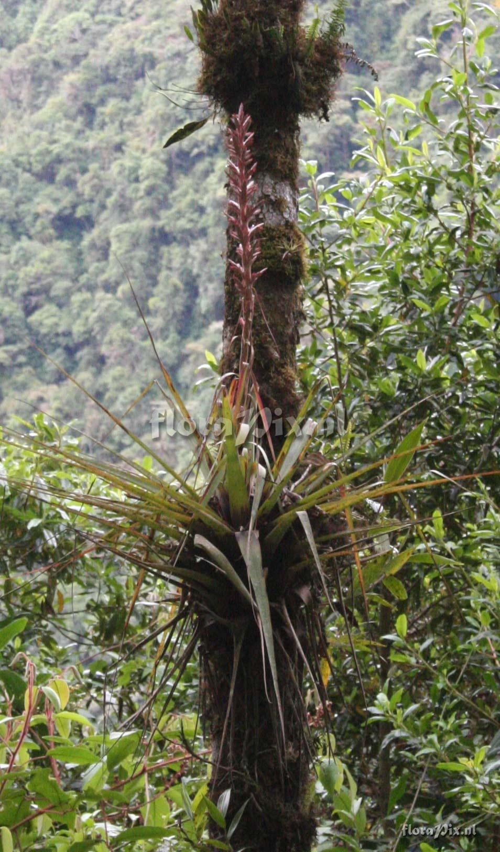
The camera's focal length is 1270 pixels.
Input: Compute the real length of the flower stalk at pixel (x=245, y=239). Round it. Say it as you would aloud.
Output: sixty-six centimetres
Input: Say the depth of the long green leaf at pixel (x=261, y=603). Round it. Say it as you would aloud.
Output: two hundred forty-six centimetres
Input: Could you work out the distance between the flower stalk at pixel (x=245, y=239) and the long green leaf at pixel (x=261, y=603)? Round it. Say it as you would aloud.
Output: seventy-nine centimetres
